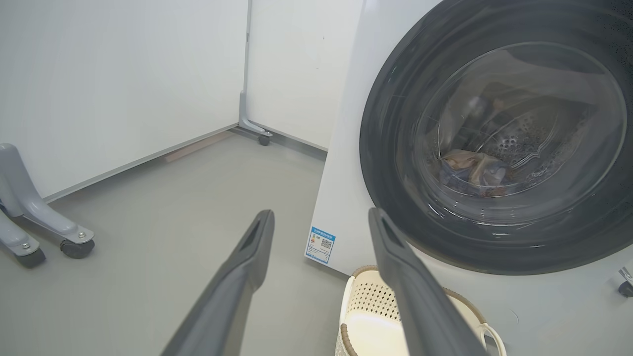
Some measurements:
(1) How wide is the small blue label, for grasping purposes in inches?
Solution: 2.3
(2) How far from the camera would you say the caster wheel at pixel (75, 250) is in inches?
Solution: 19.9
